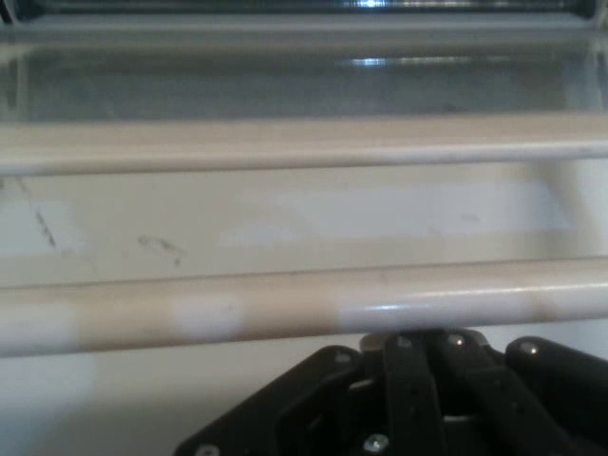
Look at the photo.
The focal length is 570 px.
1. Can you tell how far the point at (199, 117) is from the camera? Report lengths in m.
0.370
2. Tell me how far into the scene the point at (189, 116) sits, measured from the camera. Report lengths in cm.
37.0
